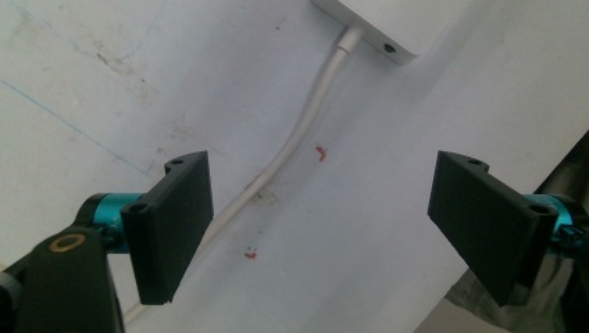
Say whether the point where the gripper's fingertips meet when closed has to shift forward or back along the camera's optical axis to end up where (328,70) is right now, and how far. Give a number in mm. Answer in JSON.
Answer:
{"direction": "forward", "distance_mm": 90}

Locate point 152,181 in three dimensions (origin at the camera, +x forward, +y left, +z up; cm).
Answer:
(22.9, 10.9, -1.1)

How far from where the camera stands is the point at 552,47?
0.675ft

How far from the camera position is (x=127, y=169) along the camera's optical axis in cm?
22.9

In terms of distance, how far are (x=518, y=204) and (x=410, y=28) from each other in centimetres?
14.3

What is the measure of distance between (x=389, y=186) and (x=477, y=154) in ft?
0.219

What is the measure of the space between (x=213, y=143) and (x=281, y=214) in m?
0.073

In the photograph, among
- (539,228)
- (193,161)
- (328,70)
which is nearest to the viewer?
(539,228)

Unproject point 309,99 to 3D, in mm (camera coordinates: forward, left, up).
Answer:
(217, -10, 49)

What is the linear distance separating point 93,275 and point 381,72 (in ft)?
0.668

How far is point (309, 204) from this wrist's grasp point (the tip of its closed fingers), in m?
0.116

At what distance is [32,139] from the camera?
228mm

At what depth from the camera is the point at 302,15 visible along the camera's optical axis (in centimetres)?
20.9

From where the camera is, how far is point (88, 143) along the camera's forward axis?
0.226m

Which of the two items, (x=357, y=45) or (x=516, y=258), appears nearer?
(x=516, y=258)

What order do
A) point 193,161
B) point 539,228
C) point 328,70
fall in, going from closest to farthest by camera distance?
point 539,228, point 193,161, point 328,70

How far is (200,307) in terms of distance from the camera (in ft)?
0.798

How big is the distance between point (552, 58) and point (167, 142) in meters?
0.279

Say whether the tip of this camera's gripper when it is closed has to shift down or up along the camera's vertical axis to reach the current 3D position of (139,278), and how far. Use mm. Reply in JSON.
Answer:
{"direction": "down", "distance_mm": 20}

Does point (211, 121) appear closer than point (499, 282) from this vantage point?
No

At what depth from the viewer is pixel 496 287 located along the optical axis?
0.078m

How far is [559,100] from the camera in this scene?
0.210m

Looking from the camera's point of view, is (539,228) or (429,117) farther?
(429,117)

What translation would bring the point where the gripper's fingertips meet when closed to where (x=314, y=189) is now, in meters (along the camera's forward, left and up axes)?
(0.112, -0.005, -0.009)

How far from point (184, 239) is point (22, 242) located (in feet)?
0.804

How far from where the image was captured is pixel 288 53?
8.36 inches

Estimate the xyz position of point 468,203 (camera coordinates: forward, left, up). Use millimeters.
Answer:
(89, -52, -11)
